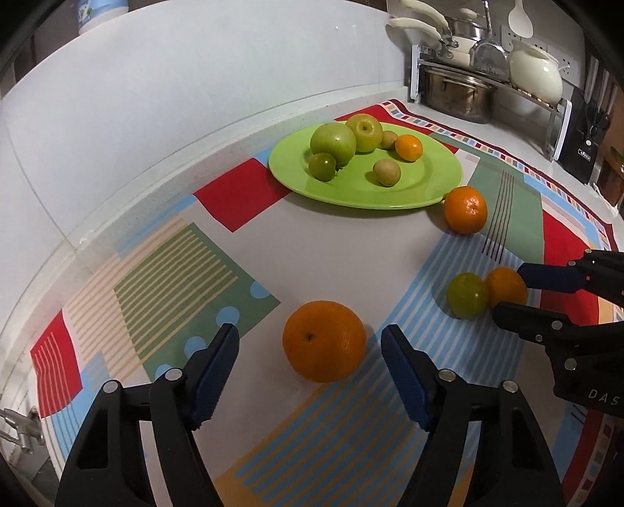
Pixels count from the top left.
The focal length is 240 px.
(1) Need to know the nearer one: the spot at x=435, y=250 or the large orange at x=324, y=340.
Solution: the large orange at x=324, y=340
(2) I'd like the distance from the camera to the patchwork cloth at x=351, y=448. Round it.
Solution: 9cm from the camera.
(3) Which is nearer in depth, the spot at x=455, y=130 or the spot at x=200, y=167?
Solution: The spot at x=200, y=167 is closest.
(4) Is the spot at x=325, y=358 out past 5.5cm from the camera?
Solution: Yes
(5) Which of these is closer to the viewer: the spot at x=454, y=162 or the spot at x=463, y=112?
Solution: Closer: the spot at x=454, y=162
